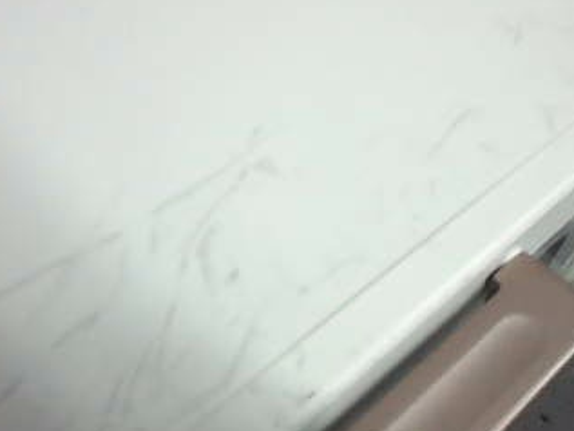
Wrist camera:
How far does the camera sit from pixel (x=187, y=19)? 8.4 inches
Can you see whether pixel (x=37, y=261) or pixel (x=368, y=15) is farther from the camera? pixel (x=368, y=15)
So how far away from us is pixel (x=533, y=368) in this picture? 6.9 inches
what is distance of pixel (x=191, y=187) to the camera 7.1 inches
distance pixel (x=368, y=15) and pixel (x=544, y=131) 2.2 inches
